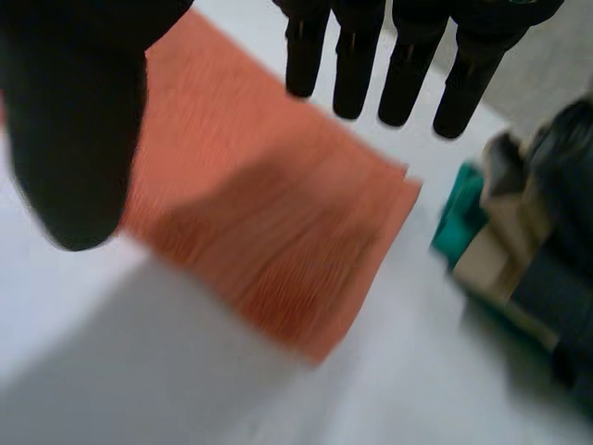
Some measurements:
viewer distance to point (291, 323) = 18.5 cm
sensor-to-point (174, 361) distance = 15.1 cm
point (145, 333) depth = 15.3 cm
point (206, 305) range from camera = 17.1 cm
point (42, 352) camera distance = 13.4 cm
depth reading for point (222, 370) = 15.6 cm
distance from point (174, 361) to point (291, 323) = 5.9 cm
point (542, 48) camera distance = 51.0 cm
